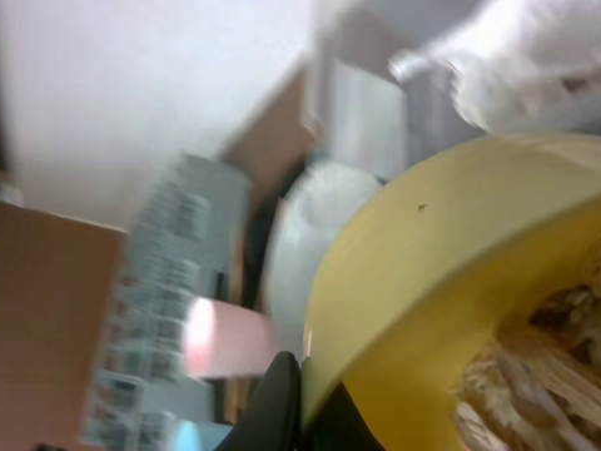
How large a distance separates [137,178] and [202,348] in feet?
2.037

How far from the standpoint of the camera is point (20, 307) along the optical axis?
1.043 m

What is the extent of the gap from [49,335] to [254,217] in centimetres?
85.3

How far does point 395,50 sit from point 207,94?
42.3cm

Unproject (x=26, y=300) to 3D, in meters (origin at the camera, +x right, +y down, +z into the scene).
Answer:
(-0.717, 0.195, 1.056)

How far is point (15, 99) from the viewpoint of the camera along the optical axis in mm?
687

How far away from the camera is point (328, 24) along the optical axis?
280 millimetres

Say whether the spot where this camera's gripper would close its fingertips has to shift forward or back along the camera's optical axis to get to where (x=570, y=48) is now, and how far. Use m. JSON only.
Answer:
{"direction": "forward", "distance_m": 0.104}

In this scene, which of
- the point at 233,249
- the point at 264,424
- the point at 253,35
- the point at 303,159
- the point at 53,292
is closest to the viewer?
the point at 264,424

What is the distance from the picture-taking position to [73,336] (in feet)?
3.555

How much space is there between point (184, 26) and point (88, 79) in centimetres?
21.0

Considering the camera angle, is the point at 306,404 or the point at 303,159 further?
the point at 303,159

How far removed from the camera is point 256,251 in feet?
1.744

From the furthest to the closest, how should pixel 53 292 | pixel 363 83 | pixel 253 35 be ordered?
1. pixel 53 292
2. pixel 253 35
3. pixel 363 83

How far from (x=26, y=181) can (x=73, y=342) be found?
1.432 ft

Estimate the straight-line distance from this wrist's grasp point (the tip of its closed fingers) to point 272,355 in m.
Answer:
0.321

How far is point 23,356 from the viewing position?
1.015m

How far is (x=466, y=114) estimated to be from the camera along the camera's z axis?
25.0 centimetres

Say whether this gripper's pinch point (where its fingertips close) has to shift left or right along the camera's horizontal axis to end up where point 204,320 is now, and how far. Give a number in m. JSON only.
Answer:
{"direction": "left", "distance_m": 0.098}

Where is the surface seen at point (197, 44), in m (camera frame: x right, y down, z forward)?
(-0.141, -0.246, 0.550)

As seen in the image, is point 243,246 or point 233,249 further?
point 233,249

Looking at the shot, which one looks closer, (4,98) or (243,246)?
(243,246)

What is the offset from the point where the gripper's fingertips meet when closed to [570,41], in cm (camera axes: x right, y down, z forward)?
(13.4, -12.5, 10.4)

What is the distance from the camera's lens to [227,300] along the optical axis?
547 millimetres

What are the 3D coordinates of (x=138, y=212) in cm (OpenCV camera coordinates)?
(-43.9, -3.6, 109.9)

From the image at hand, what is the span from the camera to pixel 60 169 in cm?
90.8

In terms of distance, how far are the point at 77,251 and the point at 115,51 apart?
766mm
